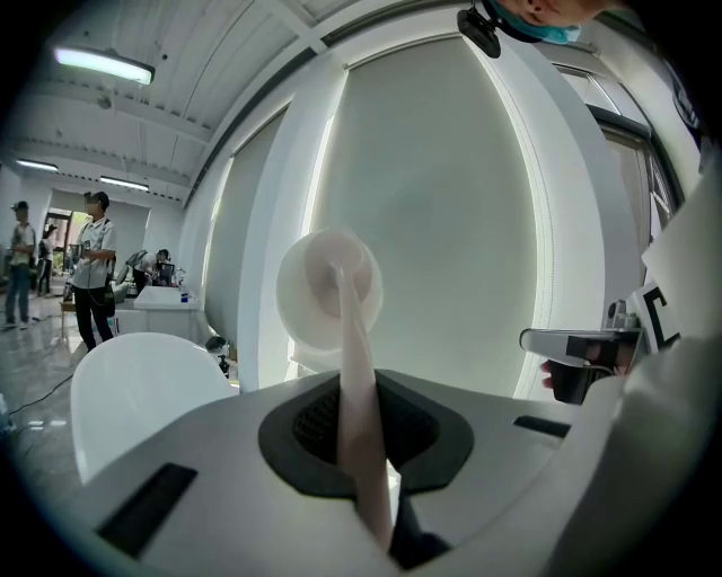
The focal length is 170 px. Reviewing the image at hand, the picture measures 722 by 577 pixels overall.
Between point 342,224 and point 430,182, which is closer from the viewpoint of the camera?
point 430,182

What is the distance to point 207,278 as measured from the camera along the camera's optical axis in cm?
160.3

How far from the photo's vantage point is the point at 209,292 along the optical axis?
1537 mm

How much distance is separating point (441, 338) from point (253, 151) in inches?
83.87

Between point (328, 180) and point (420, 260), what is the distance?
0.535 meters

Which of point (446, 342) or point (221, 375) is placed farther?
point (221, 375)

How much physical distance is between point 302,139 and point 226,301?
1.377 metres

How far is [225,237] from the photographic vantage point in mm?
1349

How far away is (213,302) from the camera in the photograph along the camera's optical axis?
4.735ft

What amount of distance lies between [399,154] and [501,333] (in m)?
0.662

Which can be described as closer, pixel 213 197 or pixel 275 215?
pixel 275 215

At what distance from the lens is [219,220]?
4.898 feet

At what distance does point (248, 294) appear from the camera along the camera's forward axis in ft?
2.049

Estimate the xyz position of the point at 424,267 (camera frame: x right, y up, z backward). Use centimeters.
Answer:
(18.2, 5.8, -47.5)

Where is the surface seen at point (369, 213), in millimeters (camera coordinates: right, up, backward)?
(26, 260, -569)

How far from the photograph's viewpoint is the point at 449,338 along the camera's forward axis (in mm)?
433

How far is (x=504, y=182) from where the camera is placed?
1.181ft
